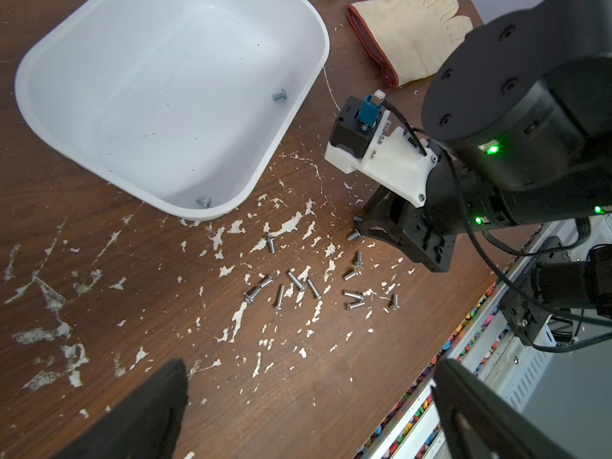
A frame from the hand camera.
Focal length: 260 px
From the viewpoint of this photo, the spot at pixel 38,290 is 19.5 centimetres away.
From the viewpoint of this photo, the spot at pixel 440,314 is 32.9 centimetres away.
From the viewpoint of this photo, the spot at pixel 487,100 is 10.7 centimetres away.
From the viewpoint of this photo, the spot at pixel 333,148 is 20.3 centimetres away.
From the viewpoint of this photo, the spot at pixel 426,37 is 39.1 centimetres away.
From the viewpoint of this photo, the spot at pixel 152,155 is 23.7 centimetres away.
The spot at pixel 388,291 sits 30.6 centimetres from the camera.
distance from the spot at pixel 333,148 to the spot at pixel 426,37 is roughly 33.0 centimetres
